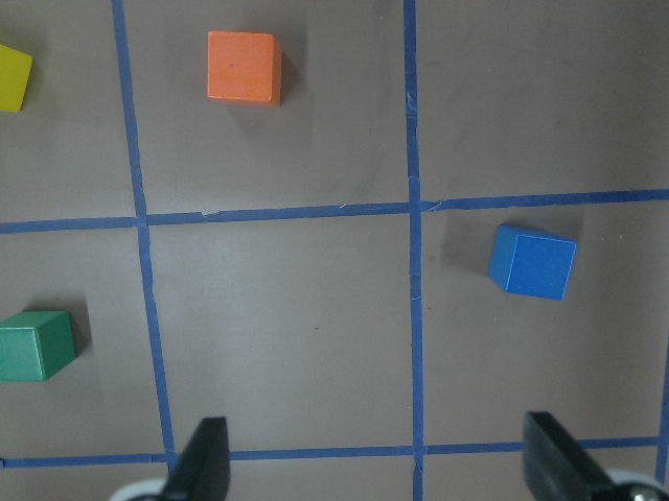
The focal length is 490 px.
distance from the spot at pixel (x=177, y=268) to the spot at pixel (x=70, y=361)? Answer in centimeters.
About 13.4 centimetres apart.

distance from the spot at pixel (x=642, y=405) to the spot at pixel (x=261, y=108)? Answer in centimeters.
About 45.0 centimetres apart.

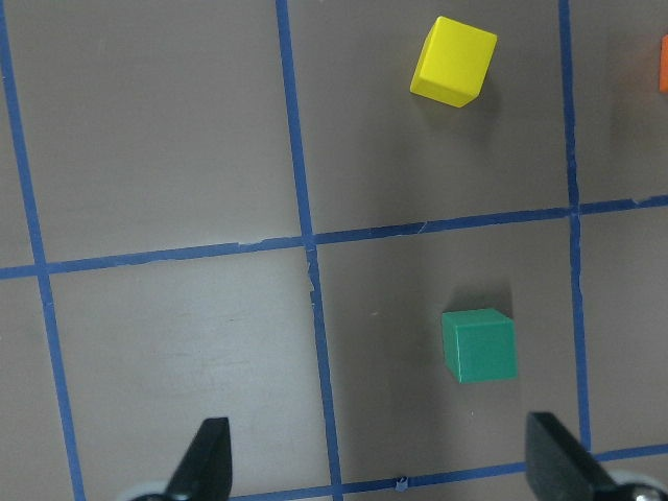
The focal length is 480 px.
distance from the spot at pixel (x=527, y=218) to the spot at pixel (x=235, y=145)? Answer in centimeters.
About 26.9 centimetres apart.

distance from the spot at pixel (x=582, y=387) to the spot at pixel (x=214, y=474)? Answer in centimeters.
About 42.6 centimetres apart.

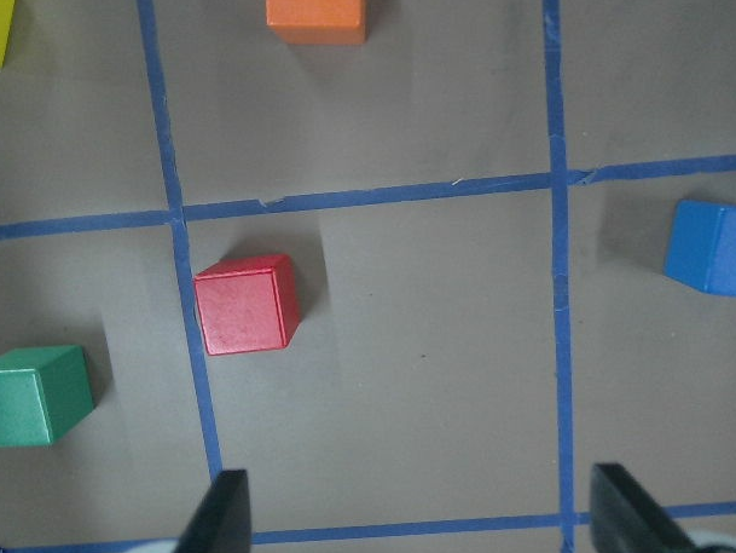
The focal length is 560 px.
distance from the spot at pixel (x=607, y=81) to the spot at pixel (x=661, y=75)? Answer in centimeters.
About 3.3 centimetres apart.

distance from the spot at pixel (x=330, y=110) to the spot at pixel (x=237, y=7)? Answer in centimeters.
About 8.2 centimetres apart.

